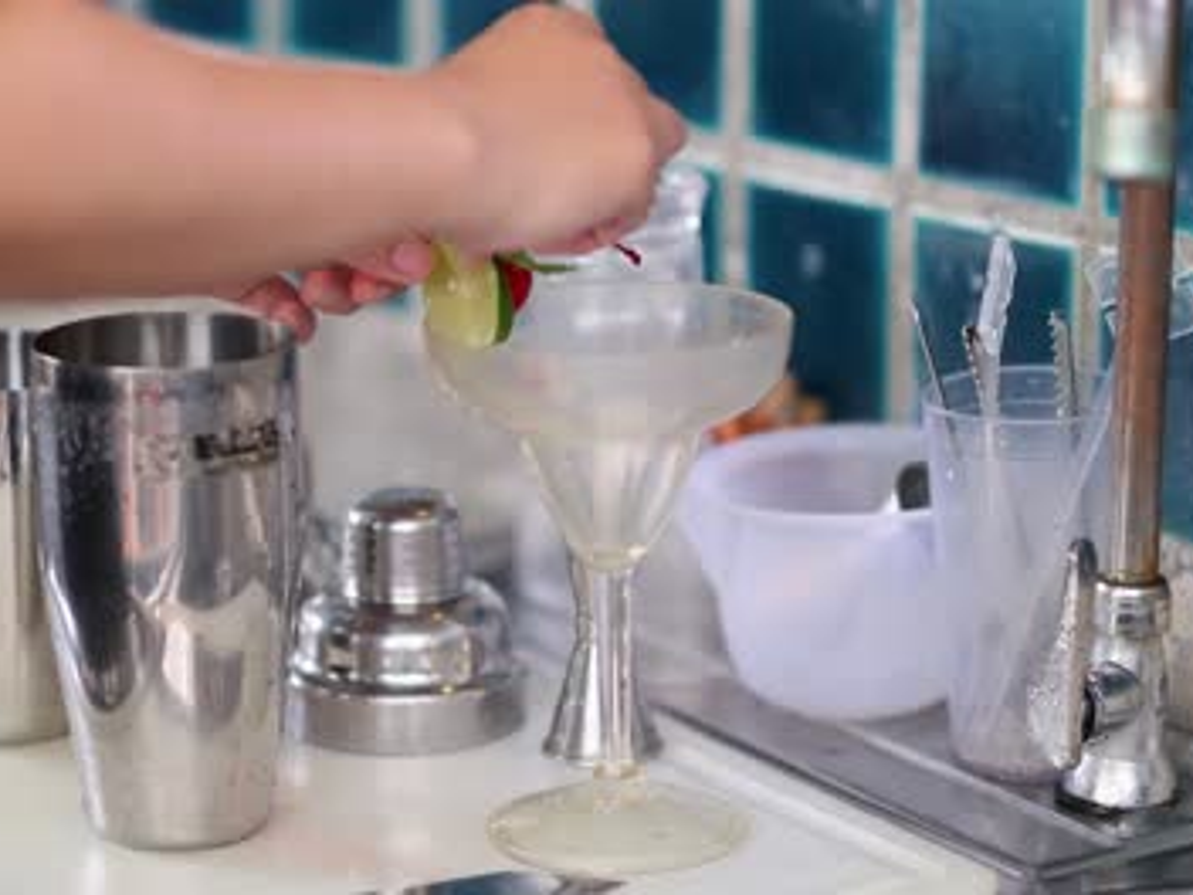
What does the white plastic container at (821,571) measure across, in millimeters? 106 millimeters
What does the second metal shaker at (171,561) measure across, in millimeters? 78 millimeters
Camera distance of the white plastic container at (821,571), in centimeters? 169.8 centimeters
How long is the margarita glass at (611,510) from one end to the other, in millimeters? 191 millimeters
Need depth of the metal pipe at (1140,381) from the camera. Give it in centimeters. 158.4 centimeters
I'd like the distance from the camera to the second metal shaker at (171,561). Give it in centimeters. 158.1 centimeters
